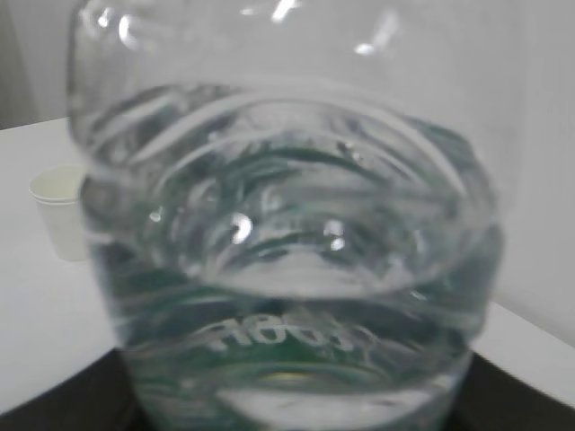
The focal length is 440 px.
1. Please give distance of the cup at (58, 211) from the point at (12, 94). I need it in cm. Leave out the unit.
81
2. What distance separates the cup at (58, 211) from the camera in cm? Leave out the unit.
44
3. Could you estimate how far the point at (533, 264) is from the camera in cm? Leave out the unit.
46
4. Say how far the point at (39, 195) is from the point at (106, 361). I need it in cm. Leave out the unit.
42
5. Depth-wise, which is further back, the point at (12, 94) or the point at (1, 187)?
point at (12, 94)
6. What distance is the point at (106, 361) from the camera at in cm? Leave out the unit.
8
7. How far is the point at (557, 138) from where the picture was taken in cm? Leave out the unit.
40
